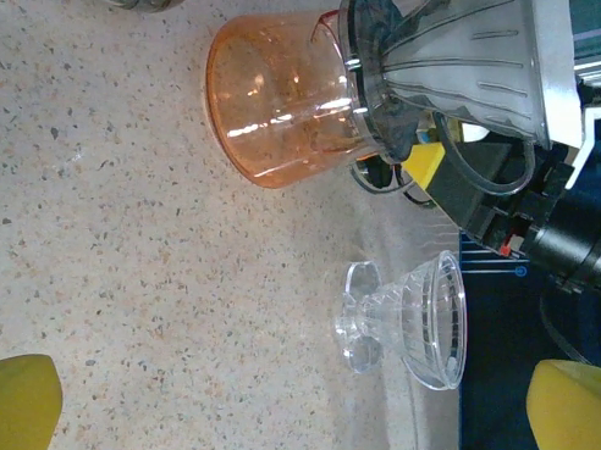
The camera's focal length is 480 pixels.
Q: If I'm looking through this camera, how far away is the dripper seen at 457,27? I need it in centimeters. Round it. Say it as you would aloud.
A: twenty centimetres
Q: Estimate the distance from the camera to the orange cup seen at 275,100. I need it in centimeters. Round it. Say it as you would aloud.
A: twenty-four centimetres
Q: Which of the point at 489,120 and the point at 220,388 is at the front, depth-wise?
A: the point at 489,120
